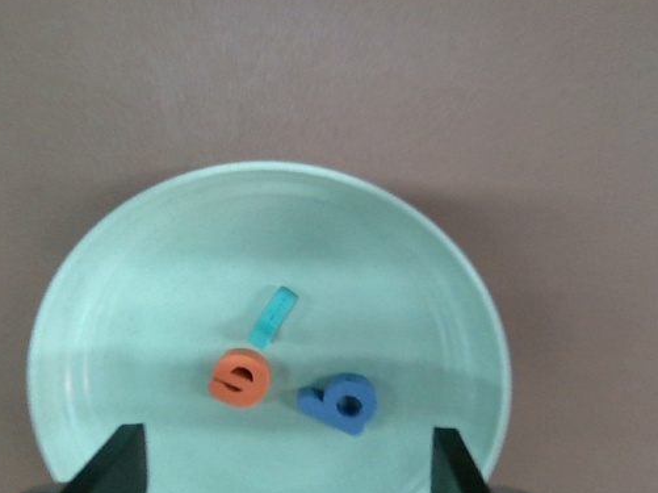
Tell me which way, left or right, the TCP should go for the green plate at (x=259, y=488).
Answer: left
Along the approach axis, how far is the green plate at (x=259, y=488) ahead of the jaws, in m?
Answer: 0.073
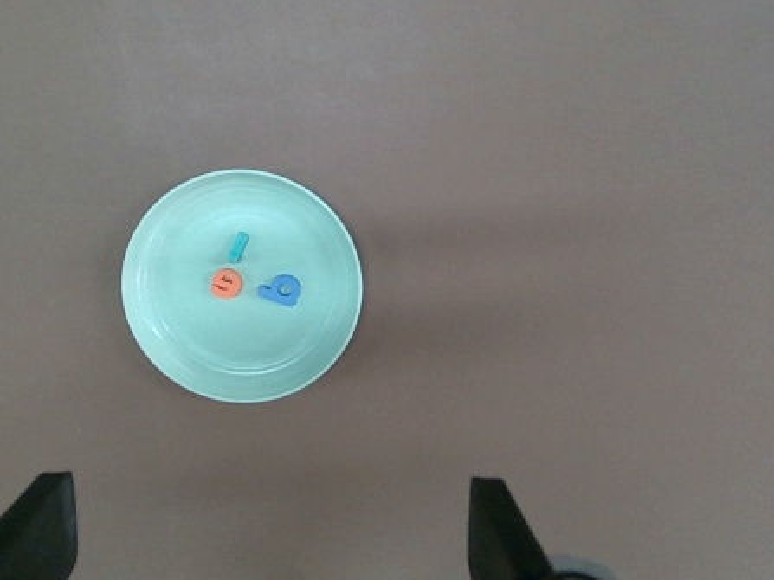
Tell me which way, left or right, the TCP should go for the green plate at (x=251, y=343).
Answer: left
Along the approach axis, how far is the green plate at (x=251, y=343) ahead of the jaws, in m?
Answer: 0.415
